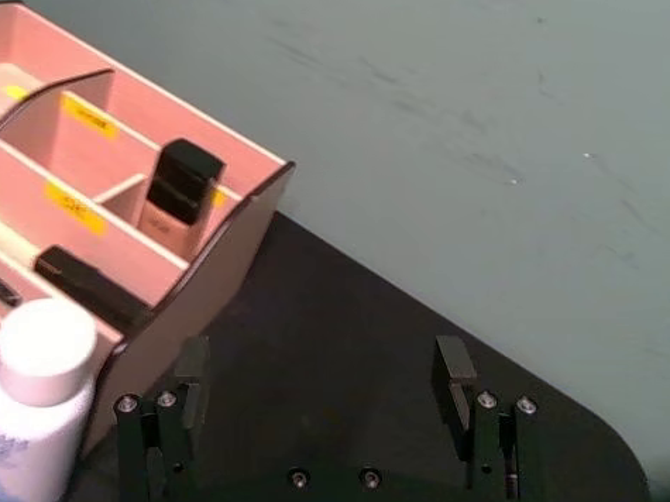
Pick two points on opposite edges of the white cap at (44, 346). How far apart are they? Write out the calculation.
Actual span ≈ 4.1 cm
Edge pixels: (27, 302), (65, 399)
Apparent span = √((65 - 27)² + (399 - 302)²) = 104 px
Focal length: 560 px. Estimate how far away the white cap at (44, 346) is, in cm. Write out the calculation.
Depth = focal length × actual span / apparent span = 560 × 4.1 / 104 = 22.1 cm
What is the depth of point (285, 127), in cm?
58.0
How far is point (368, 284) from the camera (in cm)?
55.2
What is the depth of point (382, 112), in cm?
52.8
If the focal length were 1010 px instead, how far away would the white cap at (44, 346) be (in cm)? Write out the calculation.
Depth = focal length × actual span / apparent span = 1010 × 4.1 / 104 = 39.8 cm
